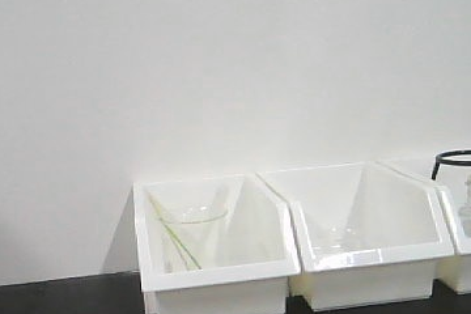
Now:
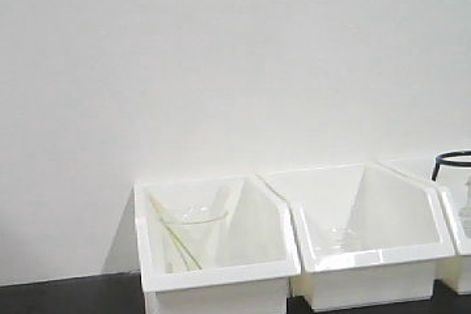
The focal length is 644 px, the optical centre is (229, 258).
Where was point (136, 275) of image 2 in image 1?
[135, 275]
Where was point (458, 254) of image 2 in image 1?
[457, 253]
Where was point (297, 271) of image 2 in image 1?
[297, 270]
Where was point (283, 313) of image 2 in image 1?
[282, 312]
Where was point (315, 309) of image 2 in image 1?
[315, 309]
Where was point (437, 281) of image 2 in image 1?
[436, 281]
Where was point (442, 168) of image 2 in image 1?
[442, 167]
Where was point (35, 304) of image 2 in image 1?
[35, 303]
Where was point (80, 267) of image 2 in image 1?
[80, 267]
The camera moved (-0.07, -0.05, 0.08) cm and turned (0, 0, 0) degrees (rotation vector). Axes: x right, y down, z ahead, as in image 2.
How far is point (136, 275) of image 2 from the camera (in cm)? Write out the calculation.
In image 1: (135, 275)
Lens distortion: small
With the camera's turn undone = (135, 275) rotated by (0, 0, 0) degrees = (135, 275)
Disparity in x = 135 - 136 = -1 px, too small to triangulate
Depth by eye ~ 82.7 cm
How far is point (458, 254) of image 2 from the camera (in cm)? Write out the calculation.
In image 1: (457, 253)
Lens distortion: small
With the camera's turn undone = (457, 253) rotated by (0, 0, 0) degrees = (457, 253)
Disparity in x = 457 - 458 = -1 px, too small to triangulate
Depth by eye ~ 65.1 cm
